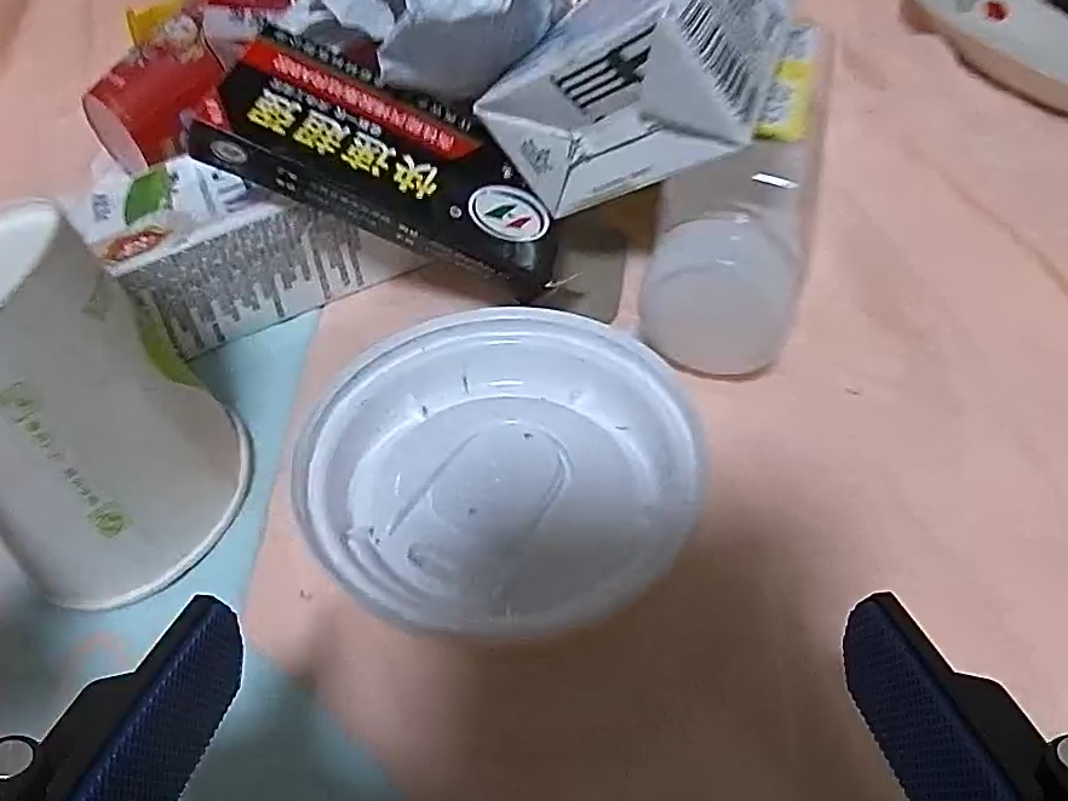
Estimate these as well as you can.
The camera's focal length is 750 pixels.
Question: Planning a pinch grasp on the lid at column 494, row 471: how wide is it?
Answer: 9.7cm.

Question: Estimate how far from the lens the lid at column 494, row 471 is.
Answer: 17.6cm.

